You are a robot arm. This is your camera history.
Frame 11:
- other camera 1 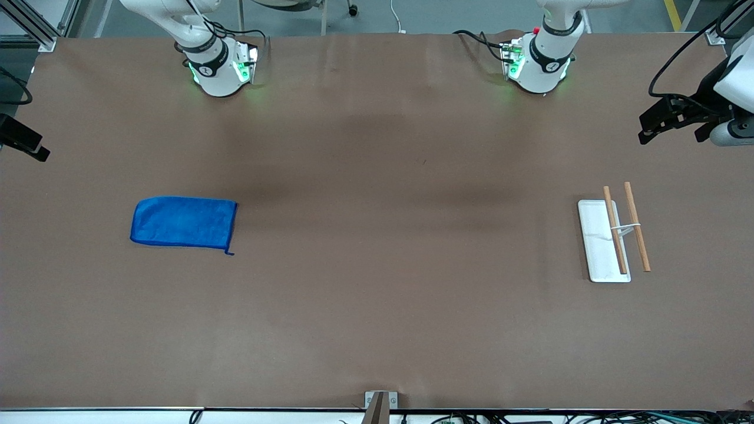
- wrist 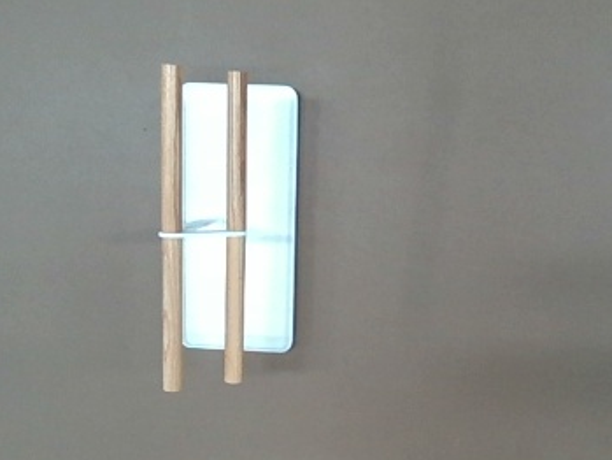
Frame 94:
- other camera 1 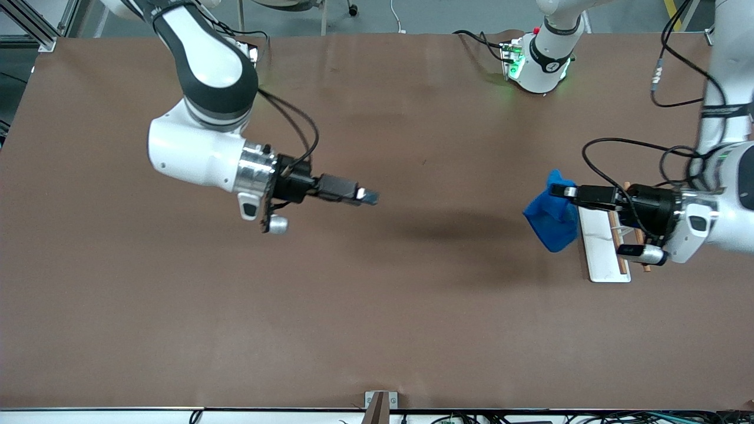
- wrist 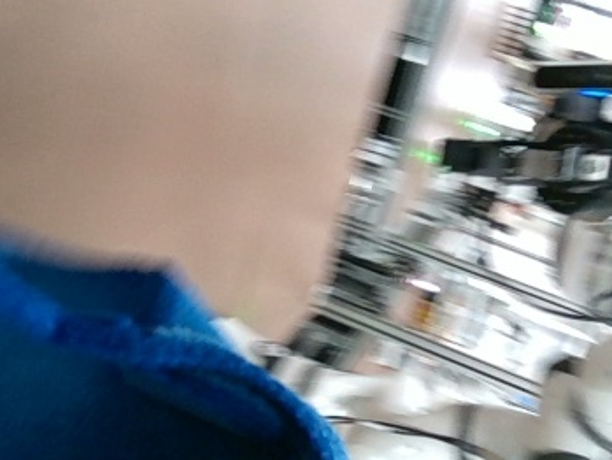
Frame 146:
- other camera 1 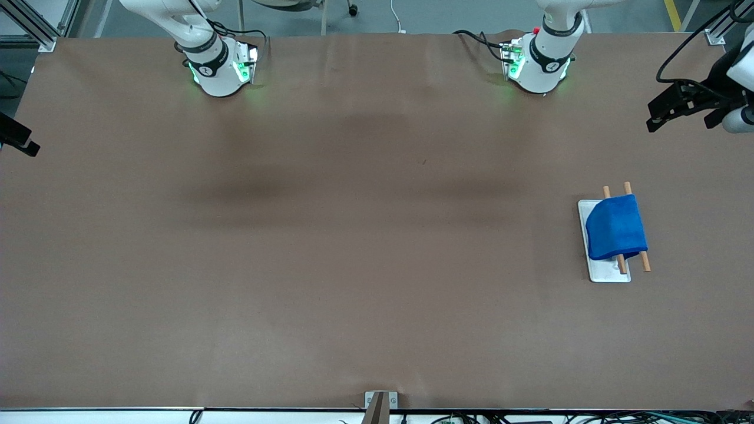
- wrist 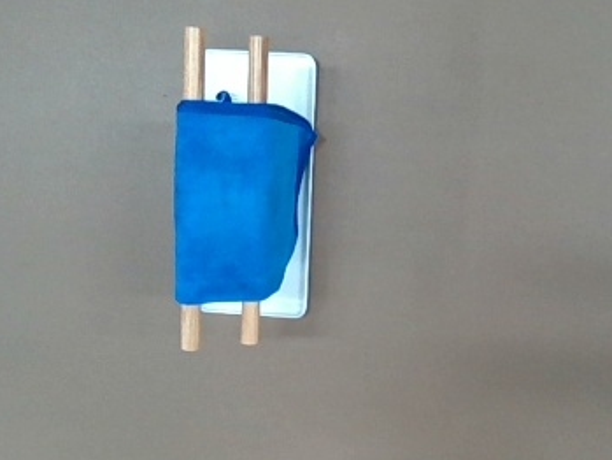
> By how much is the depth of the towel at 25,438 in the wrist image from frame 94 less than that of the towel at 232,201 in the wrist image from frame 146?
380 millimeters
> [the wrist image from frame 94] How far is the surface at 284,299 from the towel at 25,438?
1421 millimeters
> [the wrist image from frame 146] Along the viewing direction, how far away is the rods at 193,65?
513 millimeters
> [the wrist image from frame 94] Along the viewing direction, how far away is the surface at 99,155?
745 millimeters
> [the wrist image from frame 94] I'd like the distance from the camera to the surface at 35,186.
669 millimeters
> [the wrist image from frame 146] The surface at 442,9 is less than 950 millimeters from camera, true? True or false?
true
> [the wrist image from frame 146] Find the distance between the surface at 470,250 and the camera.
622 millimeters
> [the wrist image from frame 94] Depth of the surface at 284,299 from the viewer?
1562 millimeters
